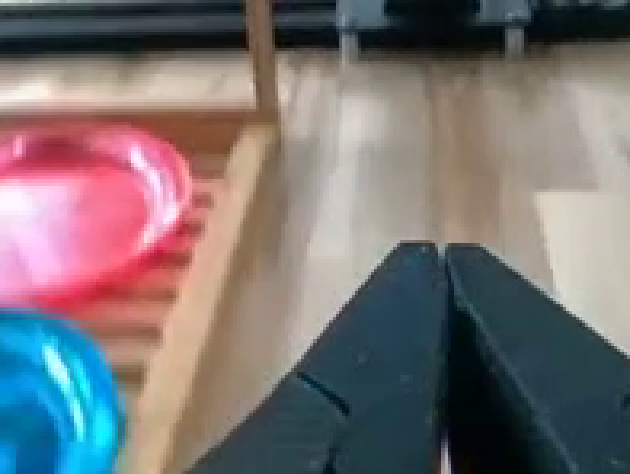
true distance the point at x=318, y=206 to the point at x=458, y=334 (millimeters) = 420
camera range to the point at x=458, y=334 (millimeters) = 86
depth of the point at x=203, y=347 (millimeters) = 385
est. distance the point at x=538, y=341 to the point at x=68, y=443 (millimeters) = 289
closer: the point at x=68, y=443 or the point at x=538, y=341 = point at x=538, y=341
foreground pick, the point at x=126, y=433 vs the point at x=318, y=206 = point at x=126, y=433
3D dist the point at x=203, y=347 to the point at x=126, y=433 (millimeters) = 50
